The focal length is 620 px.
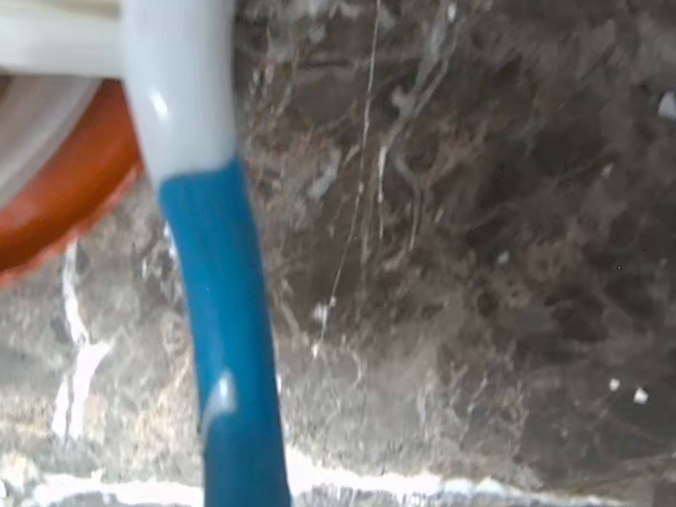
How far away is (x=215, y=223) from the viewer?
0.07 m

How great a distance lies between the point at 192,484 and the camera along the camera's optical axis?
0.634 feet

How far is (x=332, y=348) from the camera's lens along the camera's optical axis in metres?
0.19

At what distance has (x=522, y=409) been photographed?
200mm

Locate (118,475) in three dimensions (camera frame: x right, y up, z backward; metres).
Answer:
(-0.069, -0.064, -0.191)

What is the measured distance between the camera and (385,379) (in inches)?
7.69

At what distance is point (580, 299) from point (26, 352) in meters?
0.17

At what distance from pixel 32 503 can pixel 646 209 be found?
0.20 metres

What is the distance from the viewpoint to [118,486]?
19.2cm

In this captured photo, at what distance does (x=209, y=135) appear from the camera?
2.72 inches

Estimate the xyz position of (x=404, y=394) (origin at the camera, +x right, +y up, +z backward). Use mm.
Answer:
(18, -38, -196)

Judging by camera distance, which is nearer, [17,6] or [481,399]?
[17,6]

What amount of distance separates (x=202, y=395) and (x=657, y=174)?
167 millimetres

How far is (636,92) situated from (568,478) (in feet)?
0.35

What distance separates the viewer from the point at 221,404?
0.236 feet

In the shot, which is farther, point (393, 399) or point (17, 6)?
point (393, 399)

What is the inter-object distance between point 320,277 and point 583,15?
105mm

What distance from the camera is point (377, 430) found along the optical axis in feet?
0.65

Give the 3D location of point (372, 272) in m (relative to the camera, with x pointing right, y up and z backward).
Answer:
(0.009, -0.005, -0.192)
